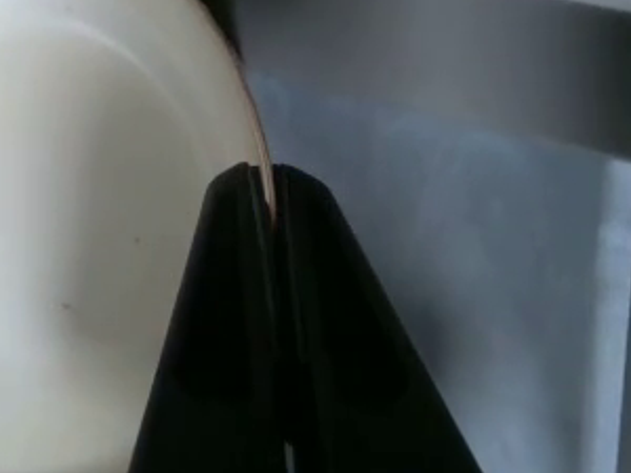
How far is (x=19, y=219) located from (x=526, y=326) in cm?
58.1

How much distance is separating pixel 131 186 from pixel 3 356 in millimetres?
61

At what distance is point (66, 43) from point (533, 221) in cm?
57.6

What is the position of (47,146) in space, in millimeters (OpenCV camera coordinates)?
(-73, -25, 180)

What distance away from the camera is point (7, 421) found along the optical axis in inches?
7.00

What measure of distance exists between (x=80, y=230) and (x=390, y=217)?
553mm

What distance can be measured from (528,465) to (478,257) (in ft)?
0.647

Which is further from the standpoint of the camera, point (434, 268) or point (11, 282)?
point (434, 268)

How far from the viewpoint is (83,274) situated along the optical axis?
180 mm

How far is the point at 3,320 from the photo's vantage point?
18.2cm

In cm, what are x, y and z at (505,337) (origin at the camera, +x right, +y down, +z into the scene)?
(17.7, 9.5, 69.0)

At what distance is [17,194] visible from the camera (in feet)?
0.598

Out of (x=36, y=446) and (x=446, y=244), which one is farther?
(x=446, y=244)

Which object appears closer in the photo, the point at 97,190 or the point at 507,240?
the point at 97,190

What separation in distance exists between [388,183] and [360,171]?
30 mm

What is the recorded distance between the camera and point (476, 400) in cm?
69.5

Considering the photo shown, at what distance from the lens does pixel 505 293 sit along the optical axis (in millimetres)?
690

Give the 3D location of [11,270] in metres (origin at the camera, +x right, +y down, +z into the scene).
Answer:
(-0.084, 0.010, 0.182)

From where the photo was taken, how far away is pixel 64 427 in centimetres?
17.9

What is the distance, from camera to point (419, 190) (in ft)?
2.319

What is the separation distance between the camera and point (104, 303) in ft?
0.586
